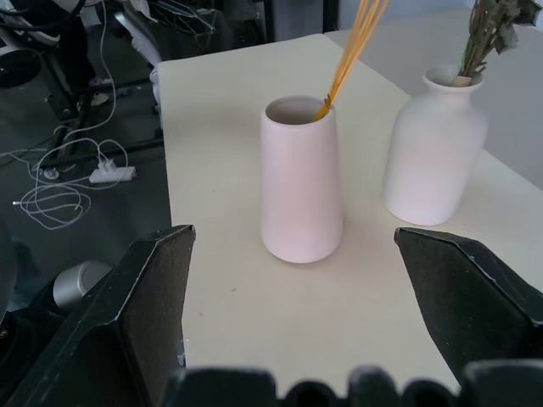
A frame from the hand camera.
Report the depth value at pixel 447,88. No need to be exact.
Answer:
0.26 meters
Find the distance between pixel 169,62 and the camera. No need to be exact.
Answer:
0.75 meters
Need to know the nearer one: pixel 12,331 or pixel 429,82.
Answer:
Pixel 429,82
How far from the camera would you say pixel 479,30 is? No need to be exact.
Answer:
0.25 meters
What is the depth value of pixel 325,199? No need to be exact.
Answer:
0.27 meters
Looking at this photo, what's the depth of pixel 259,354? No need to be exact.
Answer:
0.25 meters
